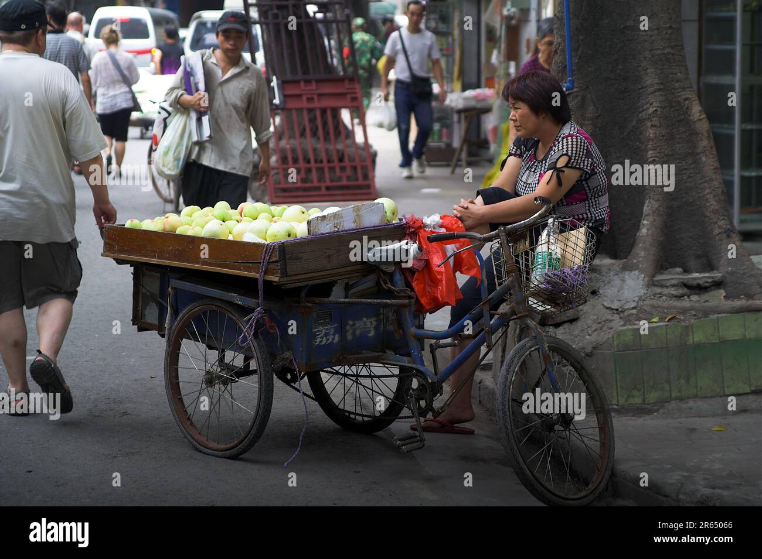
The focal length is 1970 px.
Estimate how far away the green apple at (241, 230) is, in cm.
851.6
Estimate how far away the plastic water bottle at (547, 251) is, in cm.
778.5
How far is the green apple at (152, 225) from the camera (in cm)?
916.8
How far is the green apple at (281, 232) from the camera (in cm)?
834.4
